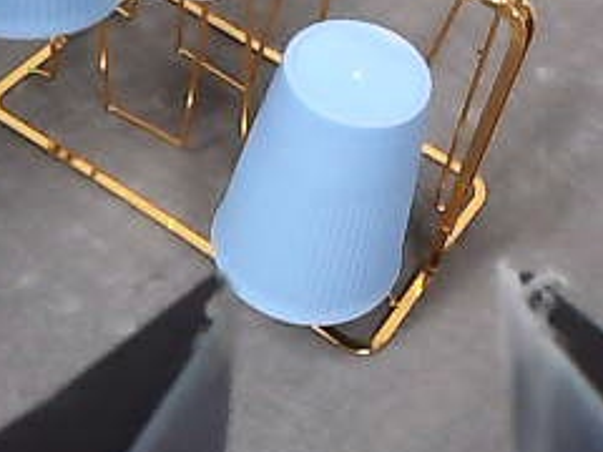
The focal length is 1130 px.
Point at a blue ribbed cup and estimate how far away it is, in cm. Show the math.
Pixel: (310, 224)
Endpoints: (292, 322), (348, 21)
Size in pixels = √((348 − 292)² + (322 − 21)²) = 306 px
True size ≈ 12.5 cm
Distance = focal length × true size / size in pixels = 1130 × 12.5 / 306 = 46.2 cm
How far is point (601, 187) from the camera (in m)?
0.599
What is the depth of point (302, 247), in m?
0.430
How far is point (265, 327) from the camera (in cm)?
49.7
